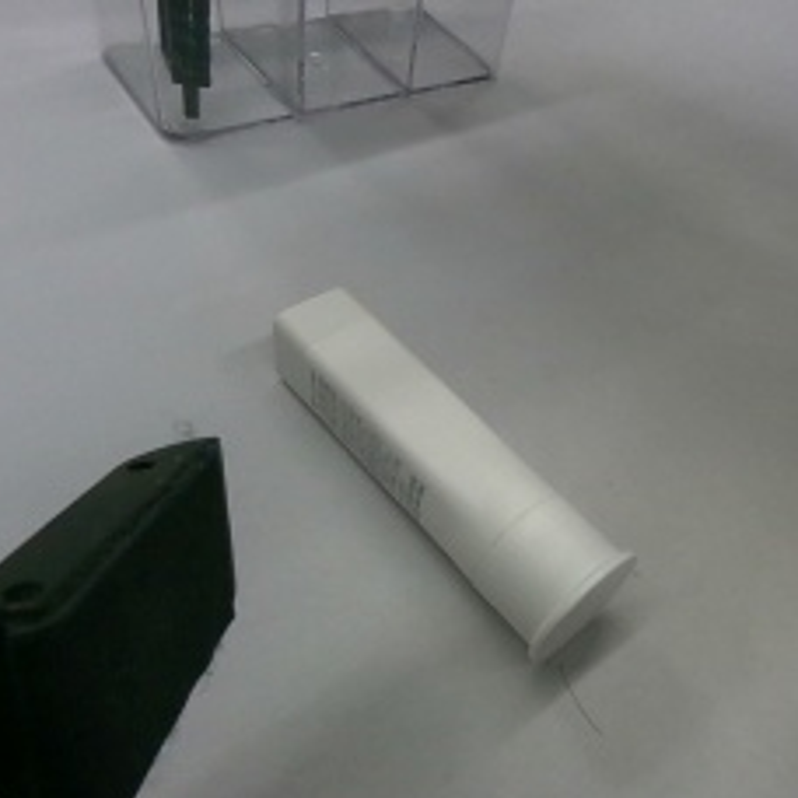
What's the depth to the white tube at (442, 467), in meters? about 0.143 m
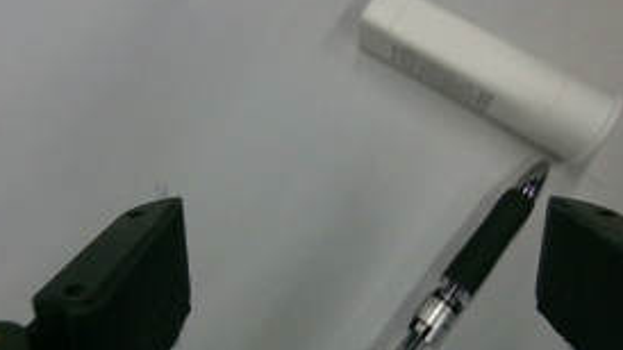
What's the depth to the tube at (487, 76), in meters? about 0.159 m
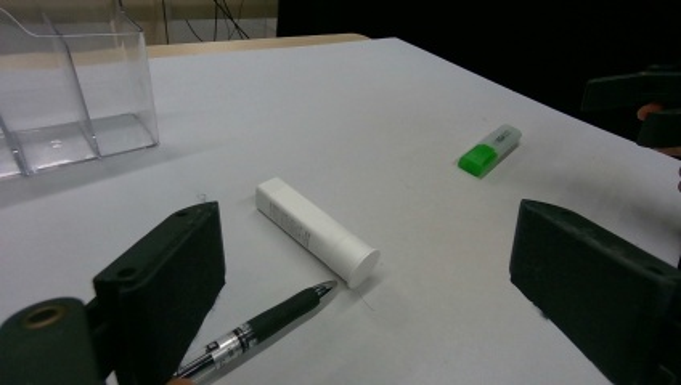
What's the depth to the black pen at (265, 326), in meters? about 0.165 m
